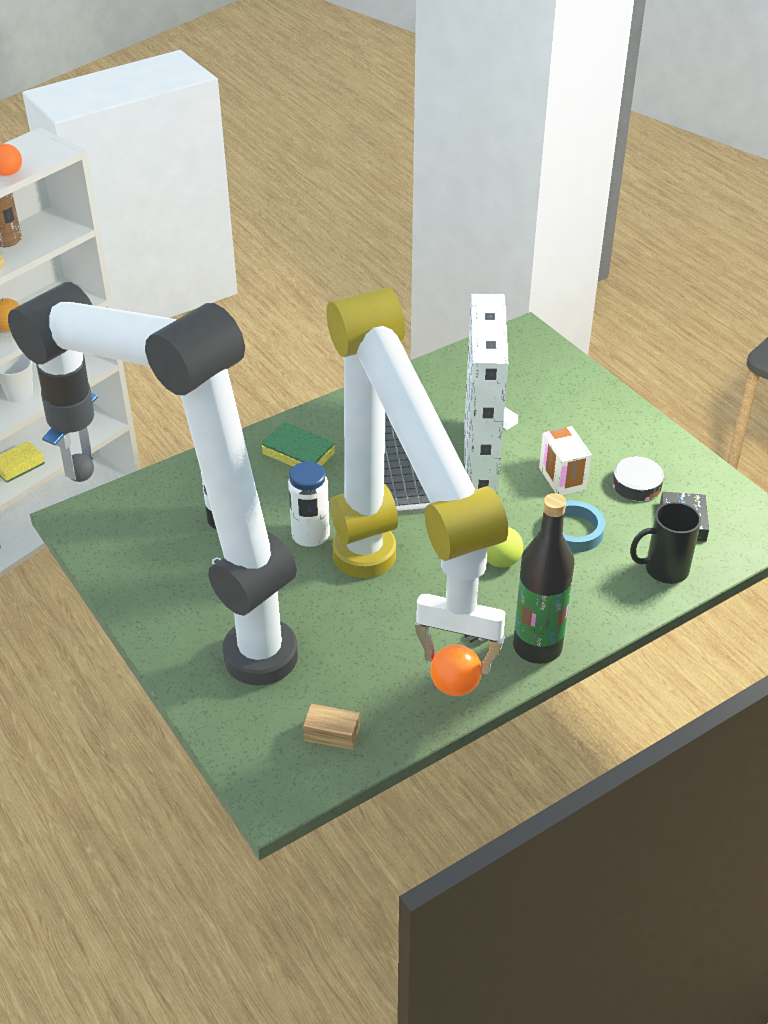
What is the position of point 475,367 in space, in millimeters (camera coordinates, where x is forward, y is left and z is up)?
(2068, -144, 227)

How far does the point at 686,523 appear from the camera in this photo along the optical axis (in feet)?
6.885

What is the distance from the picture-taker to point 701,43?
465.6 centimetres

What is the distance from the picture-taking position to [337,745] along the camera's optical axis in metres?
1.872

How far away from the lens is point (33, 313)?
5.904 feet

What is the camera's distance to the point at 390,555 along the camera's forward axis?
211.2 centimetres

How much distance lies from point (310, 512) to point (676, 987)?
0.904 meters

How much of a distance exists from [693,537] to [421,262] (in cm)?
155.4

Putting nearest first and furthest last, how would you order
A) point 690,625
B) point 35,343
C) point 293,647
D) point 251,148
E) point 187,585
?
point 35,343
point 293,647
point 187,585
point 690,625
point 251,148

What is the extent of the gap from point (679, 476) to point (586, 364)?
349mm

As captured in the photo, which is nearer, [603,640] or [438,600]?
[438,600]

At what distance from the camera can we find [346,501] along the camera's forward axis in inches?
80.72

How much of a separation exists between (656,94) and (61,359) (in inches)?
142.57

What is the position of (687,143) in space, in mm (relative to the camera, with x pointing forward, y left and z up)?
(4812, -1112, 1350)

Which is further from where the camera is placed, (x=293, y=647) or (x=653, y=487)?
(x=653, y=487)

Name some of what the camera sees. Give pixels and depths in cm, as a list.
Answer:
- can (637, 479): 224.0 cm
- block (331, 726): 185.9 cm

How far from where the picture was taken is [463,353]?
2.561m

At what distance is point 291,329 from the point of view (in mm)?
3965
